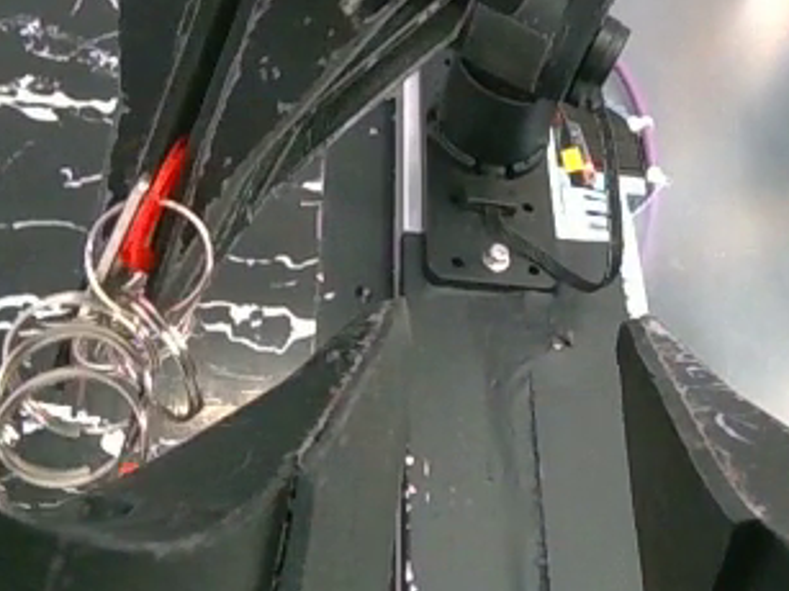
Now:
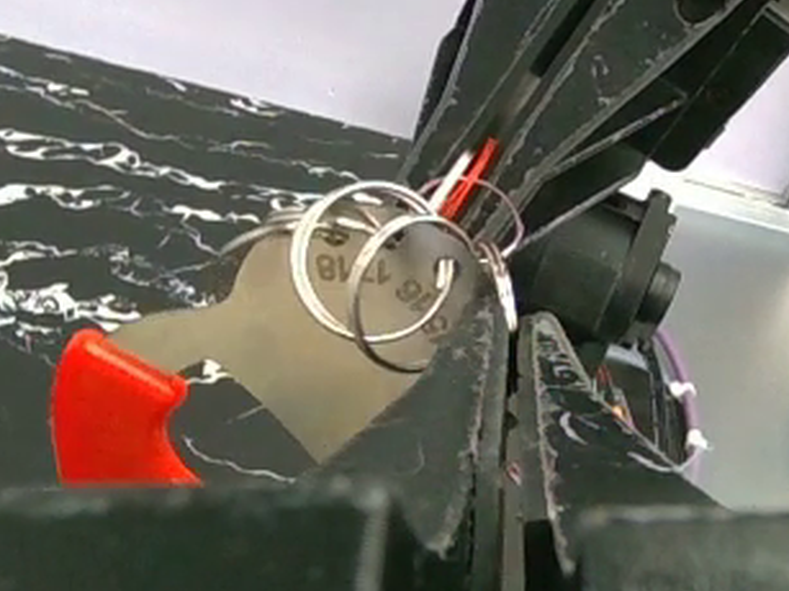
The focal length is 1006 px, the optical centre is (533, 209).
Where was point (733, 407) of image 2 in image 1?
[691, 138]
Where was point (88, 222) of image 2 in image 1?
out of view
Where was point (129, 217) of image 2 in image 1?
out of view
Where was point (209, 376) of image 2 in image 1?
hidden
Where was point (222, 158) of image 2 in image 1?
out of view
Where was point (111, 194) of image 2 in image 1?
out of view
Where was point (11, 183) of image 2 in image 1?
out of view
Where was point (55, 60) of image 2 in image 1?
out of view
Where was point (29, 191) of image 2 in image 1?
out of view
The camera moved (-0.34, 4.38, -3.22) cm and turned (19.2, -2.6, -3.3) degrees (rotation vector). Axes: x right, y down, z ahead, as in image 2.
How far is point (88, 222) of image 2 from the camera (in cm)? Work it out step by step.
Same point in image 1: out of view, so can't triangulate
Estimated depth ~ 59.0 cm
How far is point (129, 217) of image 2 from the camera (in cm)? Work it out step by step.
Same point in image 1: out of view, so can't triangulate
Estimated depth ~ 60.5 cm
